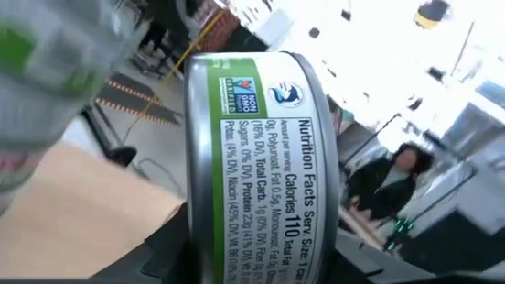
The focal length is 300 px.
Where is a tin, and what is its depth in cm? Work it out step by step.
Pixel: (262, 138)
Endpoints: (188, 181), (337, 176)
Apparent span = √((337 - 188)² + (181 - 176)²) = 149 px
Physical span ≈ 3.6 cm
Distance from the camera = focal length · physical span / apparent span = 300 · 3.6 / 149 = 7.2 cm
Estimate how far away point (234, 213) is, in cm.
7.0
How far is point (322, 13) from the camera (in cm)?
378.9
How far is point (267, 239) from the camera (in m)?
0.071
